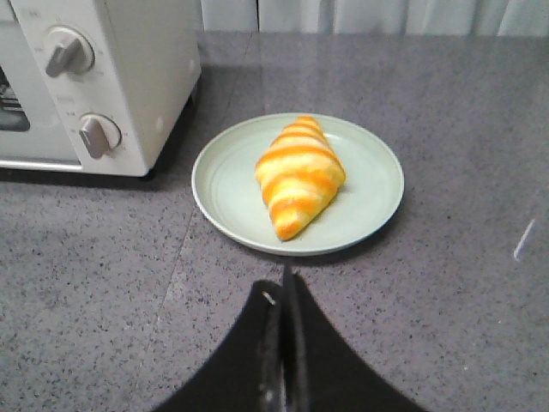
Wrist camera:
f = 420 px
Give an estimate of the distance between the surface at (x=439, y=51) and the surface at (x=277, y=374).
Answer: About 648 mm.
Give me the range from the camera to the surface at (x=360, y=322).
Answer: About 314 mm.
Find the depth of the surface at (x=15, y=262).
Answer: About 358 mm.
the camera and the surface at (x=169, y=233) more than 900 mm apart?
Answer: No.
